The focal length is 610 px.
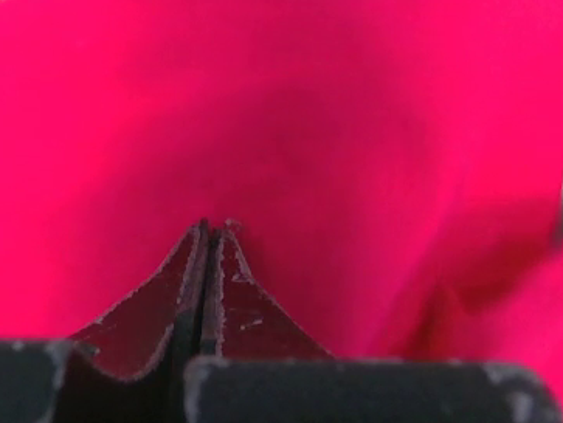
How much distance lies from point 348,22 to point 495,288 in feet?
0.27

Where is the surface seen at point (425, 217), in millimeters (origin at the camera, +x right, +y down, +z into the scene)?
(38, 1, 163)

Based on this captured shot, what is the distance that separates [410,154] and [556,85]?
0.144 feet

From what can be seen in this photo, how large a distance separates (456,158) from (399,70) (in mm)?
28

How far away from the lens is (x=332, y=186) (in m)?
0.16

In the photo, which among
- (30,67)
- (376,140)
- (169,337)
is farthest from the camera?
(376,140)

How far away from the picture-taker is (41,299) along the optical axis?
149 mm

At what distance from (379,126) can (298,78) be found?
2.5 cm

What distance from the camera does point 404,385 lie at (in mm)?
34

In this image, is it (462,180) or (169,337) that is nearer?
(169,337)

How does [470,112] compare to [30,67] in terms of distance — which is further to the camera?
[470,112]

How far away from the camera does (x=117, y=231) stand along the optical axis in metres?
0.15

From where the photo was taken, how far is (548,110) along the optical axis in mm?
166

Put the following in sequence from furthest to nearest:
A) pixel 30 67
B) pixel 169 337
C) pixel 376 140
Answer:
pixel 376 140, pixel 30 67, pixel 169 337

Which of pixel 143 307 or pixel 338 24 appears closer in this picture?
pixel 143 307

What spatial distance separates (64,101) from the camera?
0.462 feet

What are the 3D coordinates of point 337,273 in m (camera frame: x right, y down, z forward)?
(0.014, 0.016, 0.161)

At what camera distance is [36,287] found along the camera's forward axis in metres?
0.15

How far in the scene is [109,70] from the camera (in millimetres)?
142

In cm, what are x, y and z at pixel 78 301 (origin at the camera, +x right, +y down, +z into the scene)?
(-5.1, 2.2, 15.0)

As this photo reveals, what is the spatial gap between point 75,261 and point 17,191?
22 mm

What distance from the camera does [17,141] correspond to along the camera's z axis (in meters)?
0.14

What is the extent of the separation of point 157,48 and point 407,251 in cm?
8.3
